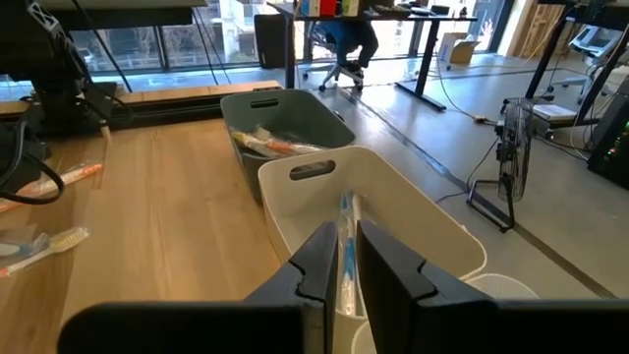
Operator: Depth to pixel (106, 250), please. In mm, please. Number only.
Robot: 321
Operator: How far does pixel (28, 265) lie from the point of view of this shot? In mm, please. Number only.
Robot: 296
Operator: How far is pixel (311, 57) from where the picture was taken? In mm, please. Number only.
Robot: 3549
Operator: Tell me the distance from the viewpoint to pixel (161, 281). In mm, please. Number only.
Robot: 294
Operator: What is the distance between pixel (28, 265) and pixel (492, 262), measured point to point? In mm, please. Number only.
Robot: 1609
Operator: Check whether the distance from the camera to pixel (96, 242) is below 200 mm. Yes or no?
Robot: no
Operator: What distance is pixel (11, 248) from the camera at? In mm, please. Number only.
Robot: 311
